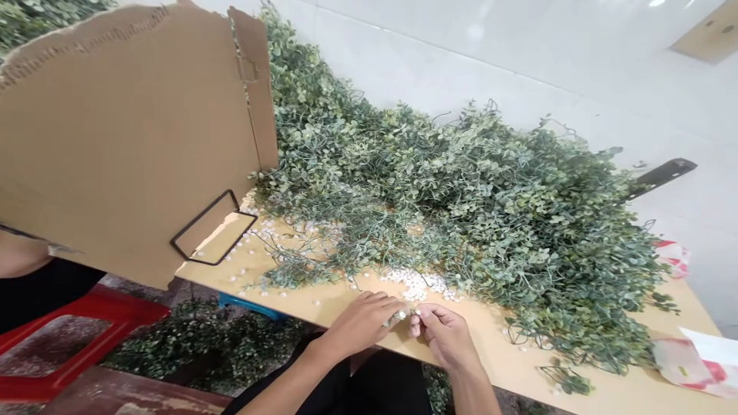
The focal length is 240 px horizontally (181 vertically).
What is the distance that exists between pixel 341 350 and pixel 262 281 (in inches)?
6.88

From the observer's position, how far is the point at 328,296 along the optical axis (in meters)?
0.398

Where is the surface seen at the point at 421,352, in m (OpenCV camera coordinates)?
(0.084, 0.305, 0.358)

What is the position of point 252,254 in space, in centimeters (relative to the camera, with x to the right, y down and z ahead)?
(-21.0, 11.5, 43.3)

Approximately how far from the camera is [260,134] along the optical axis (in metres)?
0.443

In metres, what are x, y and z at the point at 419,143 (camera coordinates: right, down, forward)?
(0.118, -0.194, 0.593)

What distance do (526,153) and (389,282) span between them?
1.411ft

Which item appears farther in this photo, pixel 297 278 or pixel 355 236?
pixel 355 236

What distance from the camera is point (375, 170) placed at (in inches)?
23.21

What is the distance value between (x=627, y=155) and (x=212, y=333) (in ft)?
4.888

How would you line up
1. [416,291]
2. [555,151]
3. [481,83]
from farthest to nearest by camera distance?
[481,83] → [555,151] → [416,291]

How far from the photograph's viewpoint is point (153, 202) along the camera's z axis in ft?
1.223

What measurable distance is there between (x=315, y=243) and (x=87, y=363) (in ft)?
3.178

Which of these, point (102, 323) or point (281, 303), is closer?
point (281, 303)

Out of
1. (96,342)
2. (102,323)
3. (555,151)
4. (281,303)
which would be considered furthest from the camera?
(102,323)

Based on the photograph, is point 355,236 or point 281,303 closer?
point 281,303

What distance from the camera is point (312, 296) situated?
15.37 inches

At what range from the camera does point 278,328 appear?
36.72 inches

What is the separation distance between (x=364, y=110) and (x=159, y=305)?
1.246 metres

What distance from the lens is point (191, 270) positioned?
0.390m

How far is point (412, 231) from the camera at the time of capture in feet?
1.822

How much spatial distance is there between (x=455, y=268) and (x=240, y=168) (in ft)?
1.584

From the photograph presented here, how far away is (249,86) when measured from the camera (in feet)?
1.202
